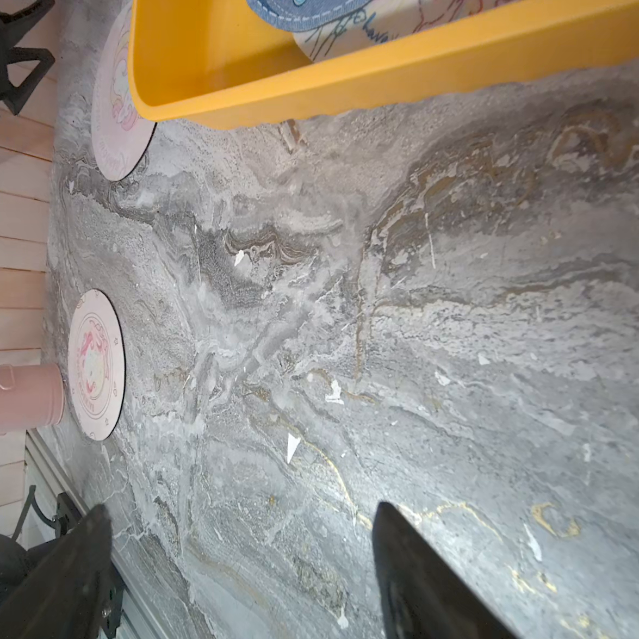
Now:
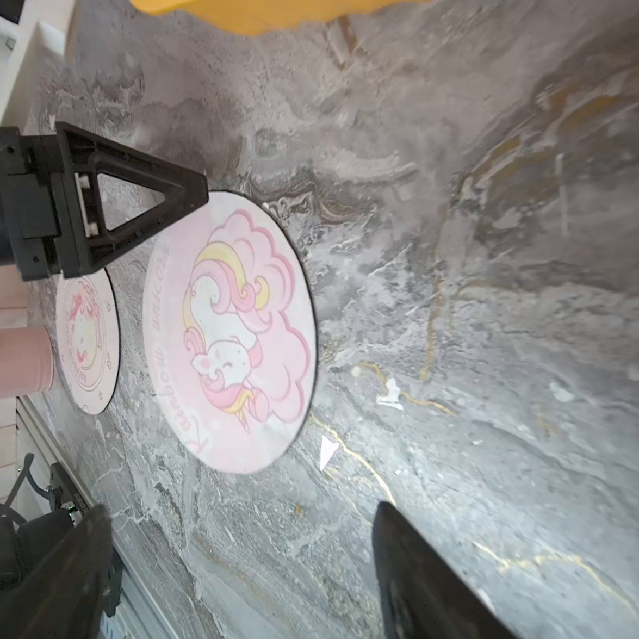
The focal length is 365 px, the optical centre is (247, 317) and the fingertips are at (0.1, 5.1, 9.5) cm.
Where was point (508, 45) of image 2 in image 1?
[391, 142]
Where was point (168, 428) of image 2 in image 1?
[166, 444]
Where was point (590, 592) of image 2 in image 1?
[473, 528]
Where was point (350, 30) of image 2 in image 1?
[295, 127]
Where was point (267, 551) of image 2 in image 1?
[249, 543]
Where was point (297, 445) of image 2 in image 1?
[269, 444]
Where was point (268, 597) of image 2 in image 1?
[251, 587]
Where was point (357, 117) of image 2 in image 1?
[302, 187]
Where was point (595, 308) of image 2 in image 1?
[456, 316]
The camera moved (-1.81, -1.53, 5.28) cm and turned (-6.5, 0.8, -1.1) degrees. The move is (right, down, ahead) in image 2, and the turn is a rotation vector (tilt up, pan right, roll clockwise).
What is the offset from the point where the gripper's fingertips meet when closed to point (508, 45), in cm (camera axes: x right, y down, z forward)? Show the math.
Match in image 1: (391, 142)
Lens distortion: small
Without the rotation = (391, 142) rotated by (6.5, -0.8, 1.1) degrees = (398, 92)
Disparity in x = 398 - 508 = -110 px
Pixels from centre = 398 - 247 = 151 px
Depth = (focal length * move right - pixels from centre * move ahead) / disparity = (365 * (-1.81) - 151 * 5.28) / (-110) = (-660.65 - 797.28) / (-110) = -1457.93 / (-110) = 13.3 cm
Right of the camera ≈ 9.6 cm
Down from the camera ≈ -9.3 cm
Offset = (right, down, depth) - fingertips = (9.6, -9.3, 13.3) - (0.1, 5.1, 9.5) = (9.5, -14.4, 3.8) cm
Between the fingers? no
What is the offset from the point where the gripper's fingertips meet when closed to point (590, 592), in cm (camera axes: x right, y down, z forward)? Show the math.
Match in image 1: (473, 528)
Lens distortion: small
Without the rotation = (473, 528) rotated by (6.5, -0.8, 1.1) degrees = (450, 478)
Disparity in x = 450 - 590 = -140 px
Pixels from centre = 450 - 247 = 203 px
Depth = (focal length * move right - pixels from centre * move ahead) / disparity = (365 * (-1.81) - 203 * 5.28) / (-140) = (-660.65 - 1071.84) / (-140) = -1732.49 / (-140) = 12.4 cm
Right of the camera ≈ 11.7 cm
Down from the camera ≈ 8.7 cm
Offset = (right, down, depth) - fingertips = (11.7, 8.7, 12.4) - (0.1, 5.1, 9.5) = (11.6, 3.6, 2.9) cm
Between the fingers? no
